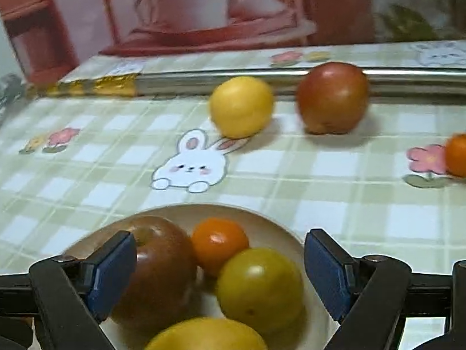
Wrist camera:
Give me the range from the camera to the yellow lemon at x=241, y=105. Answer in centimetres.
37.9 centimetres.

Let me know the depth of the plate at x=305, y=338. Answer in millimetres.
203 millimetres.

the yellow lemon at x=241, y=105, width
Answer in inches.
2.3 inches.

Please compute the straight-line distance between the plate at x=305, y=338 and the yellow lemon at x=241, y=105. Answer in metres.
0.222 metres.

